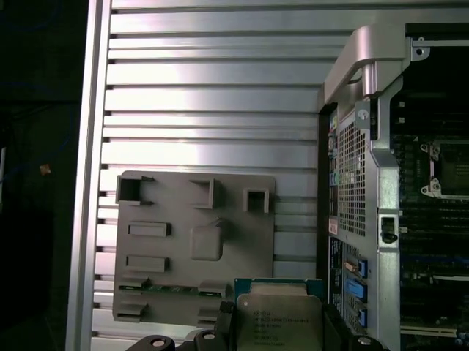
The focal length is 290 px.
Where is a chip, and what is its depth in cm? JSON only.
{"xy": [279, 318], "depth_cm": 12.2}
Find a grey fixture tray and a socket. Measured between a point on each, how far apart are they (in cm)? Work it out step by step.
Grey fixture tray: at (193, 242), depth: about 25.8 cm
Socket: at (448, 169), depth: about 36.2 cm
Offset in the image plane: about 31.3 cm
Depth offset = 36.2 - 25.8 = 10.4 cm
Distance = sqrt(offset in the image plane^2 + depth offset^2) = sqrt(31.3^2 + 10.4^2) = 33.0 cm
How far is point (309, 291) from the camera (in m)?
0.134
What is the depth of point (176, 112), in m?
0.418
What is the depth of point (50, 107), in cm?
130.3
